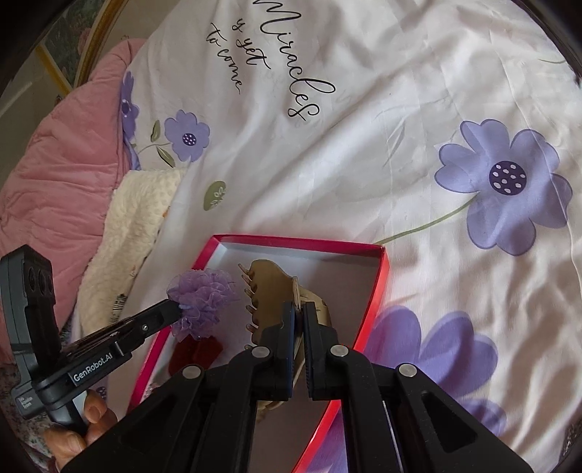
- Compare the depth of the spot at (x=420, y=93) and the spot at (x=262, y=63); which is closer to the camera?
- the spot at (x=420, y=93)
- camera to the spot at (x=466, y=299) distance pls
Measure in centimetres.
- 12.7 cm
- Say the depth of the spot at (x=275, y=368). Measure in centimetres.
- 7.4 cm
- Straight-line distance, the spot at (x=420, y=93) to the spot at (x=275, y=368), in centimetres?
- 29.5 cm
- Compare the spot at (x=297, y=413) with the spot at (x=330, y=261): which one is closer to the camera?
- the spot at (x=297, y=413)
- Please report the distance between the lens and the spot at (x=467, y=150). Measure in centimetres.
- 16.0 cm
